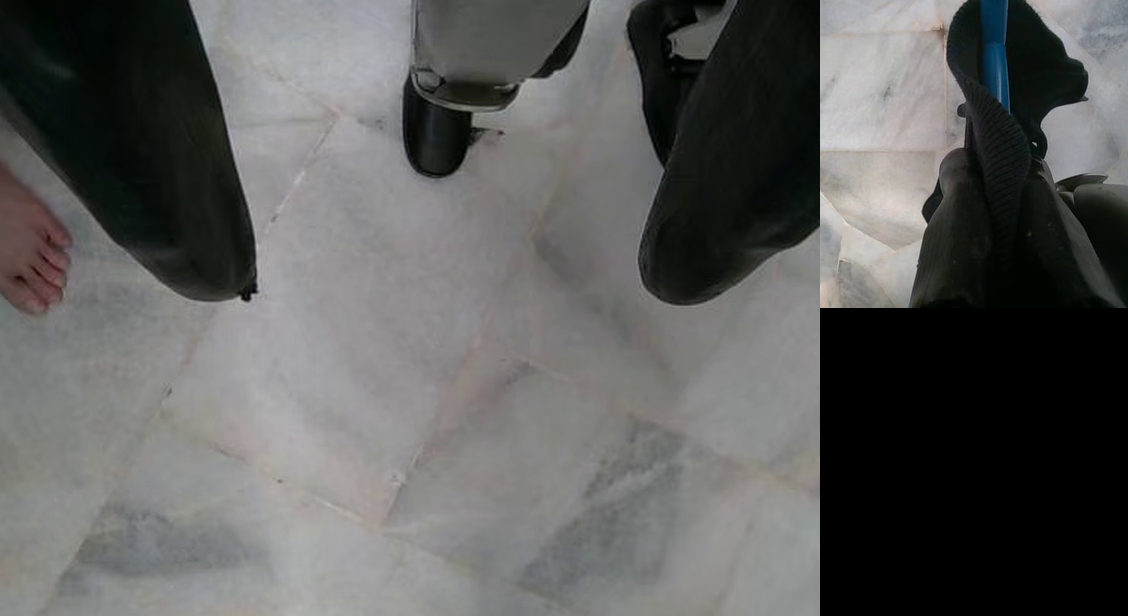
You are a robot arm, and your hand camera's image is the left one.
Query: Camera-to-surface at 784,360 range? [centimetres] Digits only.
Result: 68.5
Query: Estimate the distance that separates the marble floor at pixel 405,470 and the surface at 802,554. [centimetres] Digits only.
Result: 51.4
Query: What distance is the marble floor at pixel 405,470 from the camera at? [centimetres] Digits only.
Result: 66.3
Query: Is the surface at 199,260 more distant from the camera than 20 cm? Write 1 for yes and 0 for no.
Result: 0
